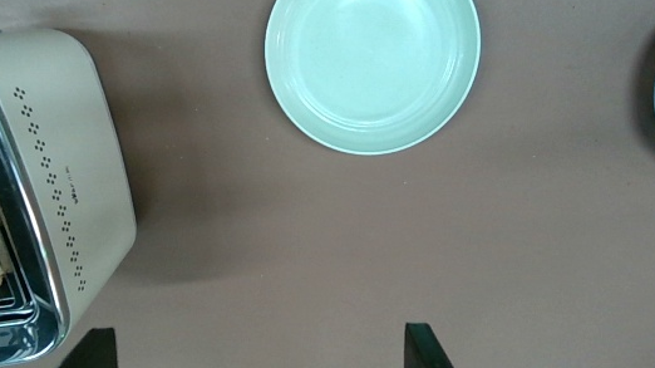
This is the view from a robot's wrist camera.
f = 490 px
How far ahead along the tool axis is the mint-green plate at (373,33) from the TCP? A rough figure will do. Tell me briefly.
Something like 12 inches.
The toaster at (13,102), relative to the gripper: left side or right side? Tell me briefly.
Left, no doubt.
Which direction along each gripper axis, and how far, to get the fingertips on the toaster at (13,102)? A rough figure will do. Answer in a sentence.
In the end effector's own frame, reaching the toaster at (13,102) takes a move of 7 inches to the left, 3 inches up and 7 inches forward.
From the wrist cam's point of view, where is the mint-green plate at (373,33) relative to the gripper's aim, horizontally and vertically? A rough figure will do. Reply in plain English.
3 inches to the right and 6 inches up, then it's aligned.
